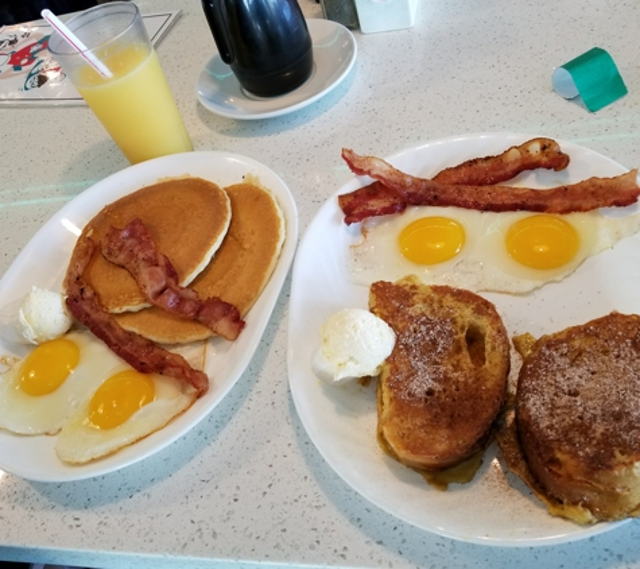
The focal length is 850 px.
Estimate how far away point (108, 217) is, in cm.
65.6
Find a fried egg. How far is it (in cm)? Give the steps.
Pixel: (121, 414)
Opposite edges: (55, 448), (183, 382)
Size in pixels = √((183 - 55)² + (448 - 382)²) = 144 px
Real size ≈ 9.1 cm
Distance = focal length × real size / size in pixels = 850 × 9.1 / 144 = 53.7 cm
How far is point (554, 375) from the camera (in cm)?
47.1
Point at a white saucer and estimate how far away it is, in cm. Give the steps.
Pixel: (309, 92)
Opposite edges: (204, 105), (356, 50)
Size in pixels = √((356 - 204)² + (105 - 50)²) = 162 px
Real size ≈ 14.4 cm
Distance = focal length × real size / size in pixels = 850 × 14.4 / 162 = 75.6 cm
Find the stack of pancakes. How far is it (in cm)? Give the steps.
Pixel: (193, 247)
Opposite edges: (96, 290), (282, 215)
Size in pixels = √((282 - 96)² + (290 - 215)²) = 201 px
Real size ≈ 14.5 cm
Distance = focal length × real size / size in pixels = 850 × 14.5 / 201 = 61.3 cm
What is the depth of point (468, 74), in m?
0.72
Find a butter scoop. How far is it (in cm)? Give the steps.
Pixel: (352, 347)
Opposite edges: (315, 374), (386, 322)
Size in pixels = √((386 - 315)² + (374 - 322)²) = 88 px
Real size ≈ 5.1 cm
Distance = focal length × real size / size in pixels = 850 × 5.1 / 88 = 49.3 cm
